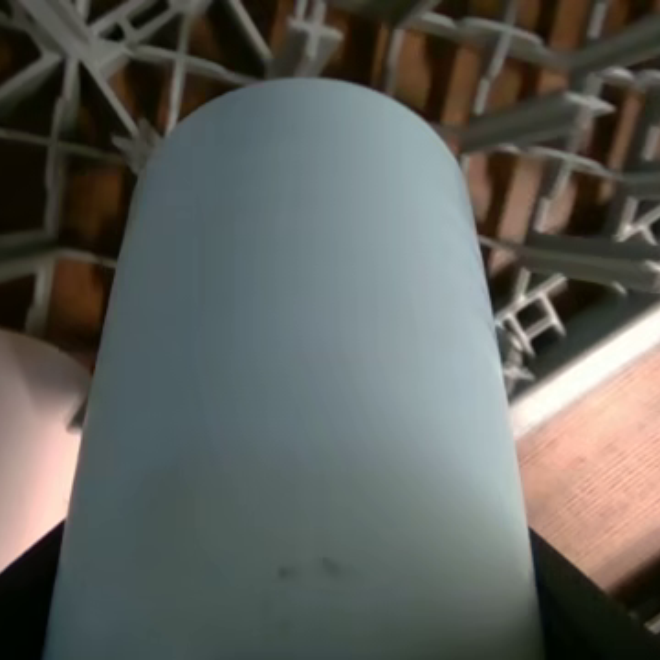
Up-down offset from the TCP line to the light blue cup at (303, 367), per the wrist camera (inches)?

Up: 1.5 in

